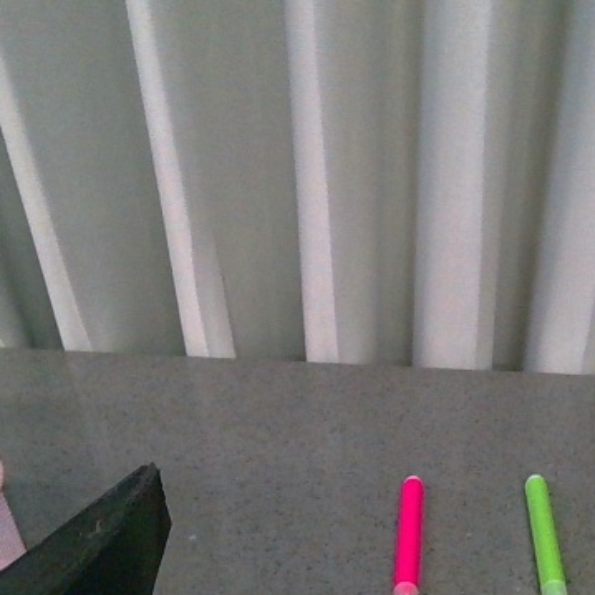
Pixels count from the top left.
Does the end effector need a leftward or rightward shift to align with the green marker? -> Right.
